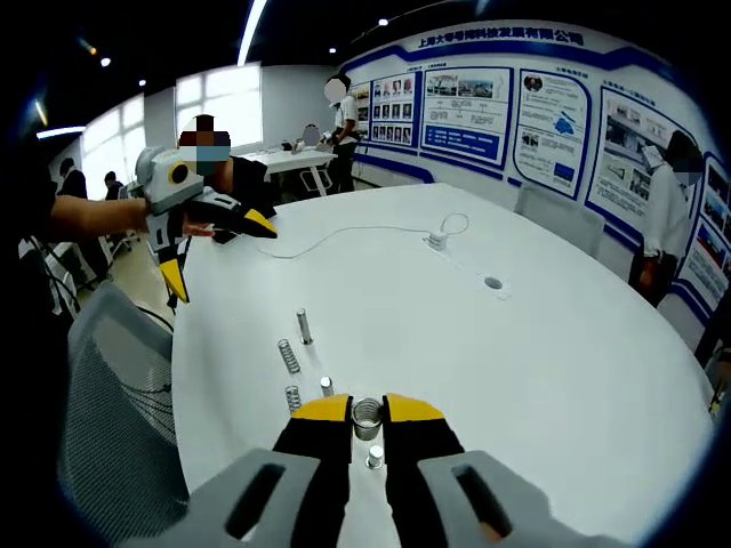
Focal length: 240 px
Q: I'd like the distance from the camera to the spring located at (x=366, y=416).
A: 109 mm
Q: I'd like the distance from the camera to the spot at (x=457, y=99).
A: 1832 mm
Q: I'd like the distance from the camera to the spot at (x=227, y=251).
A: 537 mm
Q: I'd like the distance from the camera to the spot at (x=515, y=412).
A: 231 mm
